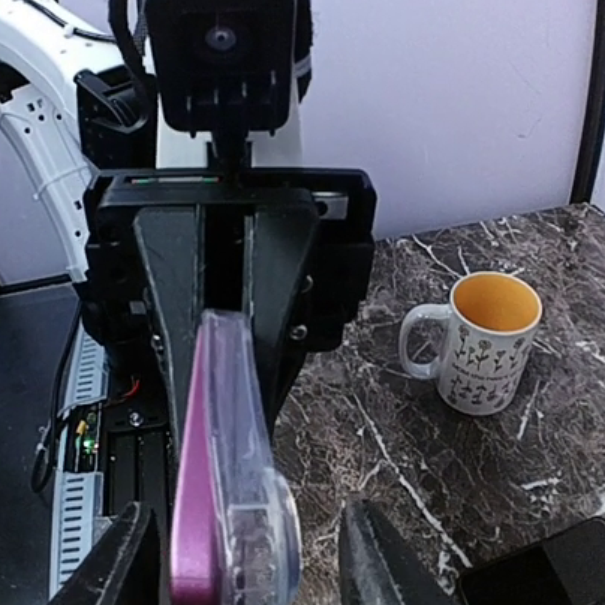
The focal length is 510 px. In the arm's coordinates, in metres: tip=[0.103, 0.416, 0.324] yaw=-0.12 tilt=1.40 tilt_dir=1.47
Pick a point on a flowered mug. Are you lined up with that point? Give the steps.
Flowered mug: pixel (479, 339)
Going straight down, the gripper lands at: (249, 525)
Error right in the image ≈ 0.177 m
Error up in the image ≈ 0.247 m
Image right, in the arm's axes = (cos(yaw), sin(yaw)) = (cos(-0.12), sin(-0.12)) = (0.993, -0.120)
Image up, in the arm's axes = (-sin(yaw), cos(yaw)) = (0.120, 0.993)
Move = error right * image right + error up * image up = 0.177 * (0.993, -0.120) + 0.247 * (0.120, 0.993) = (0.205, 0.224) m
Goal = tip + move = (0.103, 0.416) + (0.205, 0.224) = (0.308, 0.640) m
Length of the move = sqrt(0.205^2 + 0.224^2) = 0.304 m
Lined up (within 0.02 m)? 0.304 >= 0.02, so no
